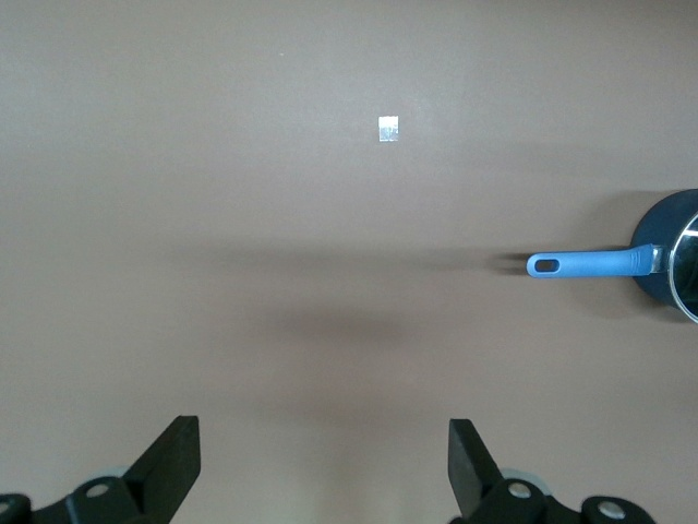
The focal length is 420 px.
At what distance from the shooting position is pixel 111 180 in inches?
21.68

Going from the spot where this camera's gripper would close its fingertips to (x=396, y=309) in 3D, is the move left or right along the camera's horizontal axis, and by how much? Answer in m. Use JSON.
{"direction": "right", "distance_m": 0.071}

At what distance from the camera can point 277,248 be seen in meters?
0.57

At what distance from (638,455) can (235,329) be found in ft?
2.06

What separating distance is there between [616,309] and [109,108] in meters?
0.73

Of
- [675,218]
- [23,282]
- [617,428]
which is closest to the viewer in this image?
[675,218]

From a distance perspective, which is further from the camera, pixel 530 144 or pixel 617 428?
pixel 617 428

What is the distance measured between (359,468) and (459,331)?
26.1cm

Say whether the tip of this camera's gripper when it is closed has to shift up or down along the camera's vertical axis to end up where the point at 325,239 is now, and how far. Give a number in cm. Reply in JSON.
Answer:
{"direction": "up", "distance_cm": 9.8}

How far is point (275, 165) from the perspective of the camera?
545 millimetres

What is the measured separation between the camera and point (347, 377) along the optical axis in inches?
23.87

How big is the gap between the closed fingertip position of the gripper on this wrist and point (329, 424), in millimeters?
489

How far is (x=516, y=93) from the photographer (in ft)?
1.73

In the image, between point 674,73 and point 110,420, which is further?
point 110,420

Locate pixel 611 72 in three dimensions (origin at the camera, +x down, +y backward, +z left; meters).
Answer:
(-0.242, -0.522, -0.322)

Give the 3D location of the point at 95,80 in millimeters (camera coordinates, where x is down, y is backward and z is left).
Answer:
(-234, -525, 322)

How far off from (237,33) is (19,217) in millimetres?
380

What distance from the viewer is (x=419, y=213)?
55.9 cm

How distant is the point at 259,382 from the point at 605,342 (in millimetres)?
498

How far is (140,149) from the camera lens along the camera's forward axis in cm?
54.2

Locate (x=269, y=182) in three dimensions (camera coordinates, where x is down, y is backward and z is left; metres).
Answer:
(-0.109, -0.549, 0.107)

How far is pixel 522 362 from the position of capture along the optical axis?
60.1 cm

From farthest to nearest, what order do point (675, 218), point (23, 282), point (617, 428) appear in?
1. point (617, 428)
2. point (23, 282)
3. point (675, 218)

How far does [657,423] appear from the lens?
61.9 centimetres

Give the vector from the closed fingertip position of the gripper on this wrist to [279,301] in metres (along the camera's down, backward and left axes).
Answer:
(-0.014, -0.420, 0.090)

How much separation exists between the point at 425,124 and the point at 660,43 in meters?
0.30
